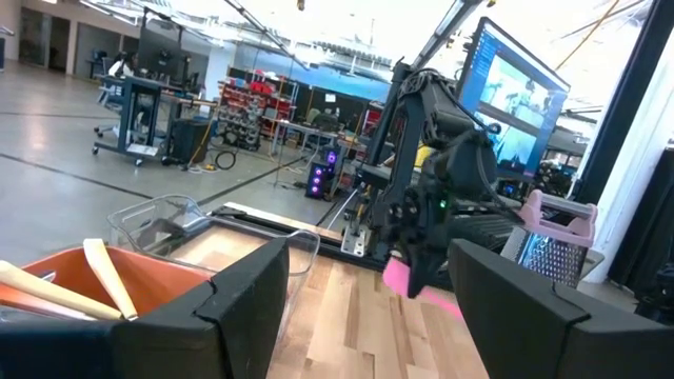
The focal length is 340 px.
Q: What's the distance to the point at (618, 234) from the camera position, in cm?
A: Around 362 cm.
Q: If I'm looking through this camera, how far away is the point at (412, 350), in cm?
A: Around 49 cm.
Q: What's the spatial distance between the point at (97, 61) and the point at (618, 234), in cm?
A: Approximately 733 cm.
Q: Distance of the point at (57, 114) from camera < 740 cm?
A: yes
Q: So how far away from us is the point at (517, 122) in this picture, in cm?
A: It's roughly 119 cm from the lens.
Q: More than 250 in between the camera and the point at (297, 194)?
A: no
